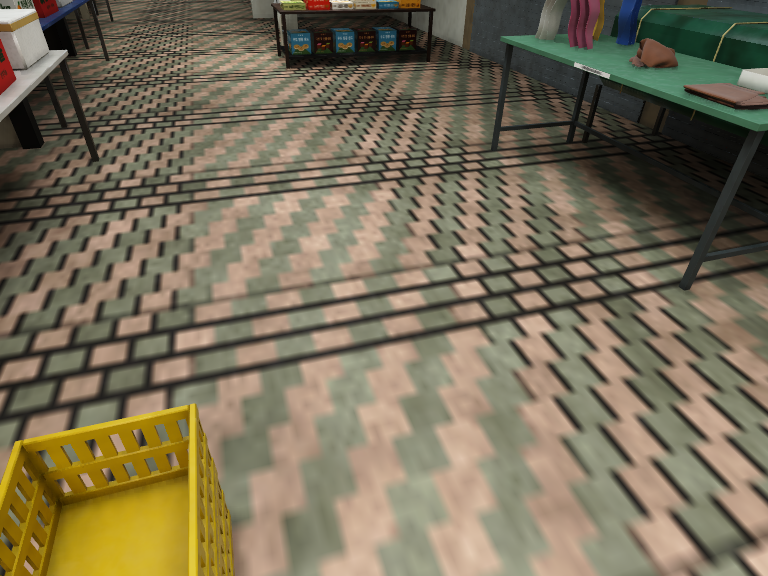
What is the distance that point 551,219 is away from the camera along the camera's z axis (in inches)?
113.91

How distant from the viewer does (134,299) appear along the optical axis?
7.194 feet

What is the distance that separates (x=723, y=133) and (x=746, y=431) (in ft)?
9.667

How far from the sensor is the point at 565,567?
128.9 cm

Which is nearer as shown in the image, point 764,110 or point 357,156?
point 764,110

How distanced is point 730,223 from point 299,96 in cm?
392.8

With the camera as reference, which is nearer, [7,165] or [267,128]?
[7,165]

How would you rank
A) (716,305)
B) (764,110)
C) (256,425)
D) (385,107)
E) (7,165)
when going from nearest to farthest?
1. (256,425)
2. (764,110)
3. (716,305)
4. (7,165)
5. (385,107)

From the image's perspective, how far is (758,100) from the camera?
2.017 meters

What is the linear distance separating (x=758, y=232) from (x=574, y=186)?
3.481 ft

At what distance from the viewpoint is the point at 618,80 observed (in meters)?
2.441

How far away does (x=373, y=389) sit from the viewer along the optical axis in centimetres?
178.3

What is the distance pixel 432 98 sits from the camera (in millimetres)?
5018

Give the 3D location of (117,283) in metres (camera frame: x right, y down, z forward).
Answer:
(-1.253, -0.021, 2.290)

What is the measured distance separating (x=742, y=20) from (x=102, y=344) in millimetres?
3833

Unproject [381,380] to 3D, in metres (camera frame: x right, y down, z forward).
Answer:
(-0.009, 0.346, 1.820)

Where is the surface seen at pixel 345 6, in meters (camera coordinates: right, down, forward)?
(-0.465, -3.397, 5.879)

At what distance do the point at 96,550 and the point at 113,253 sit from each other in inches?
70.62

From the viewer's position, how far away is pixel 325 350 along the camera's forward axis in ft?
6.385

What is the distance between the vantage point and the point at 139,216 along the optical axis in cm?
283.1

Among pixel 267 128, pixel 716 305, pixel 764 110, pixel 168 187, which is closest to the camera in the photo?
pixel 764 110

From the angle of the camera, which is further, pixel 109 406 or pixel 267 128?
pixel 267 128

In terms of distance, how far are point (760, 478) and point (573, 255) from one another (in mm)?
1312
